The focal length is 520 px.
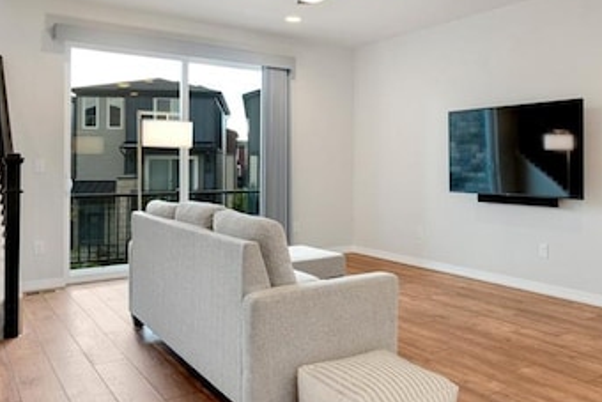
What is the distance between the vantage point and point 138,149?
17.2 feet

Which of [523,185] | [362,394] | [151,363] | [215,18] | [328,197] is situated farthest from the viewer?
[328,197]

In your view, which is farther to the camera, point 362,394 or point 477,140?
point 477,140

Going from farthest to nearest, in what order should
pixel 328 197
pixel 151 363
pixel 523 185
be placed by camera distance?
pixel 328 197, pixel 523 185, pixel 151 363

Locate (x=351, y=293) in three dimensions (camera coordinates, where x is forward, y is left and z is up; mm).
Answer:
(2463, -251, -425)

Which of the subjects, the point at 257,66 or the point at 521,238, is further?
the point at 257,66

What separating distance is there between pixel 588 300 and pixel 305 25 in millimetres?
3950

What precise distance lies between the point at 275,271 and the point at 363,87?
185 inches

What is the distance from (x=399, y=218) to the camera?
20.3 feet

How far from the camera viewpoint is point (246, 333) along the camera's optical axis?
7.41 ft

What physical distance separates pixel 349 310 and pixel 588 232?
2.84m

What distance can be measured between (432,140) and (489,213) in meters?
1.10

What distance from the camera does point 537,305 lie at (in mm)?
4240

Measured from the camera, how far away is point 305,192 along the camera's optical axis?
6548mm

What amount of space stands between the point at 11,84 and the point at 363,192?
4019 millimetres

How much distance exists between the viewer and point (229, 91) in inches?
242

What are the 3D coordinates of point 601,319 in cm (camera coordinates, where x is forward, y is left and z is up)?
(383, -231, -90)

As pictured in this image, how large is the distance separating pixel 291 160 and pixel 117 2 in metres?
2.53

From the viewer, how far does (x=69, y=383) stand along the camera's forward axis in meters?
2.98

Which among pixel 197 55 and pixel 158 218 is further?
pixel 197 55

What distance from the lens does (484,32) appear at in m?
5.01

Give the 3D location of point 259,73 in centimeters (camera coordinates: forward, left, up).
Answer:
(623, 47, 156)

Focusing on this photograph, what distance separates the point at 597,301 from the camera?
13.7 ft
